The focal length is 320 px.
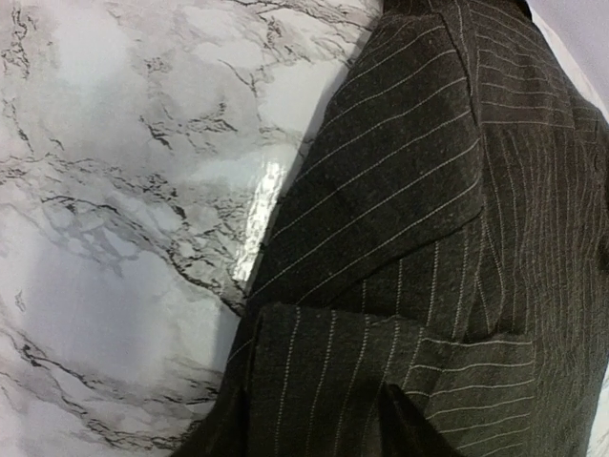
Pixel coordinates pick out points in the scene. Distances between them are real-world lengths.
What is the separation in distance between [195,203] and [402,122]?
77mm

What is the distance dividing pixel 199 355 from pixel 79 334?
45mm

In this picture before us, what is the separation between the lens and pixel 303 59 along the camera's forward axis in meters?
0.125

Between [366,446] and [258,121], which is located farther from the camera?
[258,121]

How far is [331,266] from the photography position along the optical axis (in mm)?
104

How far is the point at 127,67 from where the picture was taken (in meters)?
0.099

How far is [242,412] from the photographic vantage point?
82 mm

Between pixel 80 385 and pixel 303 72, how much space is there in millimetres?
151

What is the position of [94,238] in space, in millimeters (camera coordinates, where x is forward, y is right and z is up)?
(94, -72, -3)

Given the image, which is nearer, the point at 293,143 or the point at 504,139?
the point at 293,143

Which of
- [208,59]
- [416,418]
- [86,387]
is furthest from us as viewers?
[208,59]

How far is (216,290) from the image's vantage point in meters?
0.109

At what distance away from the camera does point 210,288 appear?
0.354ft

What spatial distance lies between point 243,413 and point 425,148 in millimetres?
101

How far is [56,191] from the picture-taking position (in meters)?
0.089

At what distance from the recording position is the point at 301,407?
0.084m

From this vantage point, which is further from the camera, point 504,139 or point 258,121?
point 504,139

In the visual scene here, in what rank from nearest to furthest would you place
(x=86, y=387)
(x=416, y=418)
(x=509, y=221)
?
(x=416, y=418)
(x=86, y=387)
(x=509, y=221)

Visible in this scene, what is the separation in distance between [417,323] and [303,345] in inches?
1.49

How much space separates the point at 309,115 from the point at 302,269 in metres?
0.062

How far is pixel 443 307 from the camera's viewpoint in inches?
3.85

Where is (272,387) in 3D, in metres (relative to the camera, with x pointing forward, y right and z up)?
(0.083, -0.009, -0.045)

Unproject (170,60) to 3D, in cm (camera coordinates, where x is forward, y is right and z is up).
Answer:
(10.5, -5.2, 6.5)
